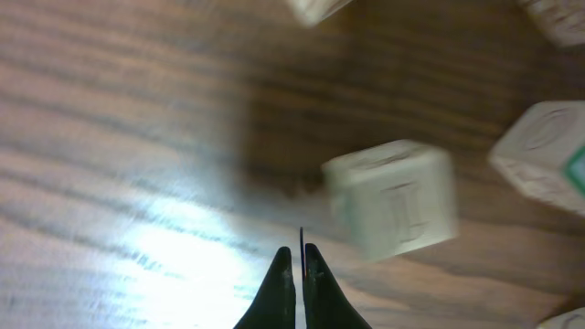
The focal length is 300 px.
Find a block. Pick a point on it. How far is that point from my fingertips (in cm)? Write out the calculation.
Where the fingertips would meet: at (288, 272), depth: about 9.5 cm
Block: at (537, 155), depth: about 10.2 cm
Ahead = object depth - fingertip depth = 10.2 - 9.5 = 0.7 cm
Right of the fingertips: about 8.7 cm
Down from the fingertips: about -3.8 cm
Total distance = sqrt(ahead^2 + right^2 + down^2) = sqrt(0.7^2 + 8.7^2 + (-3.8)^2) = 9.5 cm
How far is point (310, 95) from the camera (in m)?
0.112
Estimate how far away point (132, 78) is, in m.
0.105
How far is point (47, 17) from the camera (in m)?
0.099
